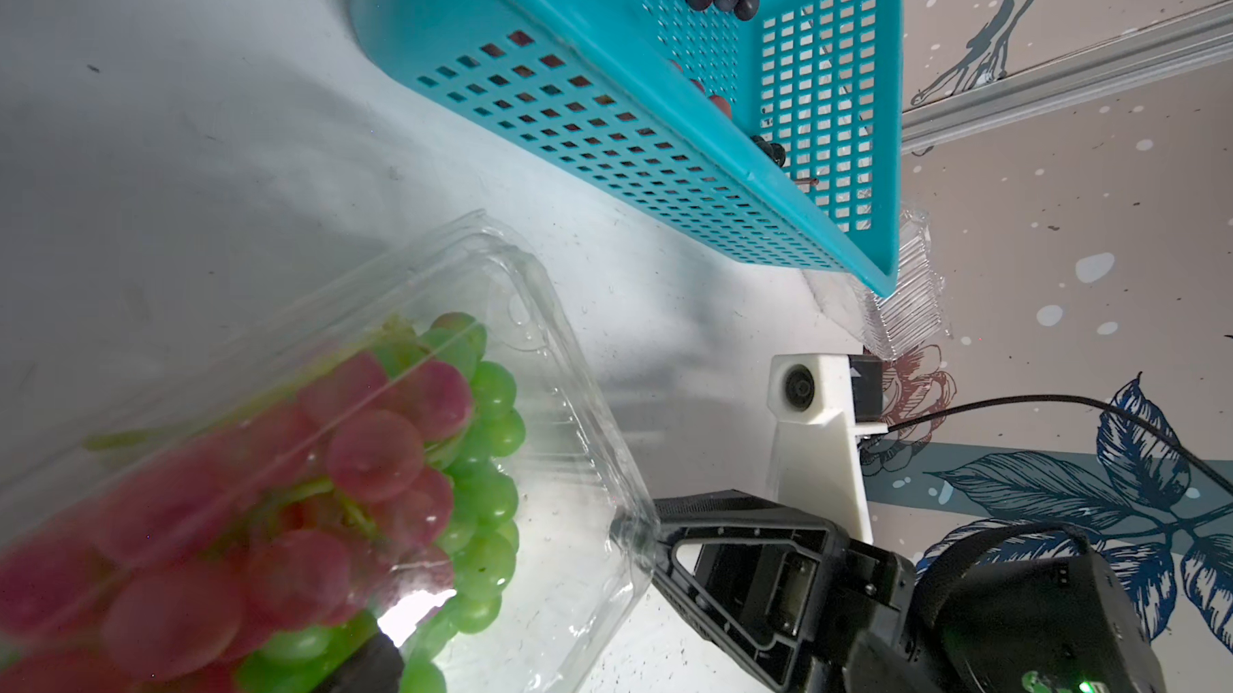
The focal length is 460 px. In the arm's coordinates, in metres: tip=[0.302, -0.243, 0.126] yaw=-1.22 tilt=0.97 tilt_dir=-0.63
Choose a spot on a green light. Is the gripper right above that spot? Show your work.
Green light: pixel (1086, 689)
Going straight down, the gripper lands at: (384, 546)
Offset right in the image ~ 0.174 m
Offset up in the image ~ -0.055 m
Image right, in the arm's axes = (cos(yaw), sin(yaw)) = (cos(-1.22), sin(-1.22)) = (0.344, -0.939)
Image up, in the arm's axes = (-sin(yaw), cos(yaw)) = (0.939, 0.344)
Move = offset right * image right + offset up * image up = 0.174 * (0.344, -0.939) + (-0.055) * (0.939, 0.344) = (0.008, -0.182) m
Target = tip + move = (0.302, -0.243) + (0.008, -0.182) = (0.310, -0.425) m
Distance to move = sqrt(0.008**2 + (-0.182)**2) = 0.182 m
Lined up (within 0.02 m)? 0.182 >= 0.02, so no
